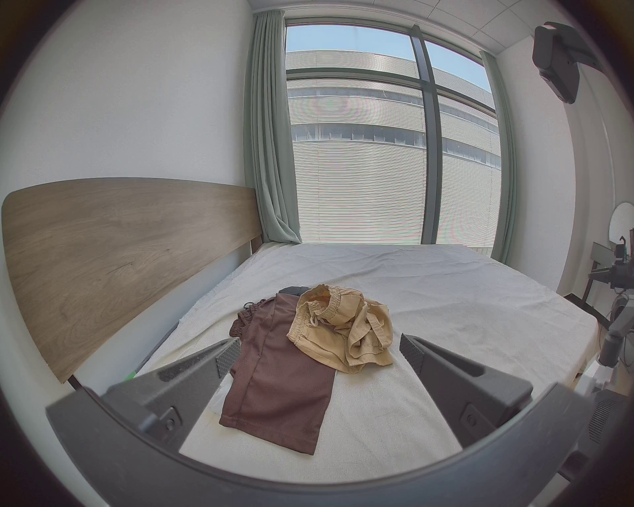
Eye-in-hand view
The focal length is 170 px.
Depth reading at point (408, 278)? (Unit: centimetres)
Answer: 79.3
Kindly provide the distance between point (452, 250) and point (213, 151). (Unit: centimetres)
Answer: 192.1
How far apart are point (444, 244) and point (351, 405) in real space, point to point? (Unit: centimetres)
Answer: 171.7
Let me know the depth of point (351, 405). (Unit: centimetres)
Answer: 27.0
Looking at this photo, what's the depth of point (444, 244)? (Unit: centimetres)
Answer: 144.1
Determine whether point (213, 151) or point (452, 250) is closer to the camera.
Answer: point (213, 151)
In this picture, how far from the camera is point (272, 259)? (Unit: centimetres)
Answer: 105.2
